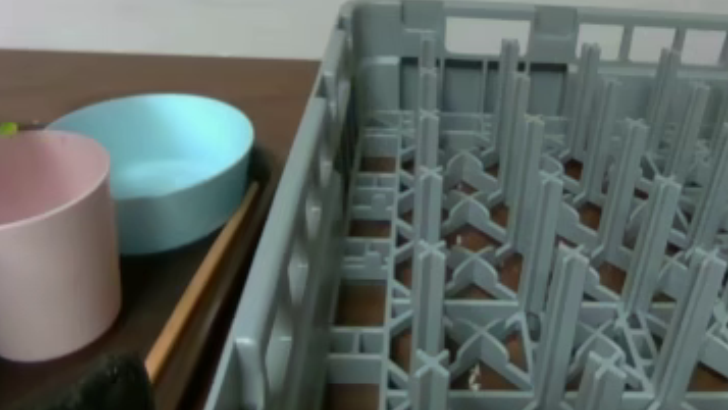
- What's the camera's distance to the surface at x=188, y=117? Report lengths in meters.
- roughly 0.436 meters
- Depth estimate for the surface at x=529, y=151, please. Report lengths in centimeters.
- roughly 34.9 centimeters
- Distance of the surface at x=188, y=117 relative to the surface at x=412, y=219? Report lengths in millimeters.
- roughly 158 millimeters
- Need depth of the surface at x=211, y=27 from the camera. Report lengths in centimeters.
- roughly 60.9 centimeters
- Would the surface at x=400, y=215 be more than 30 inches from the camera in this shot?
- no
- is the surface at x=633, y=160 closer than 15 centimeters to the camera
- no
